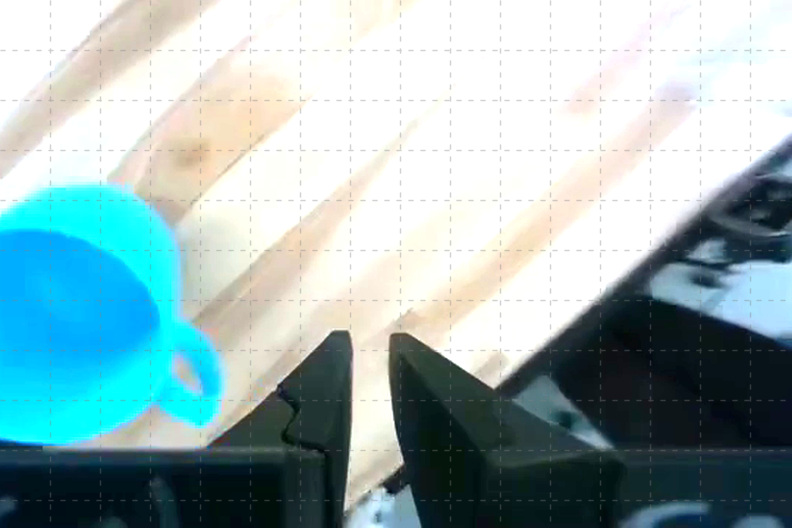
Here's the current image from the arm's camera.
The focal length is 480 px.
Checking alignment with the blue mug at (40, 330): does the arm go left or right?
left

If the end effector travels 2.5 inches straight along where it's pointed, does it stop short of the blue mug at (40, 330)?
yep

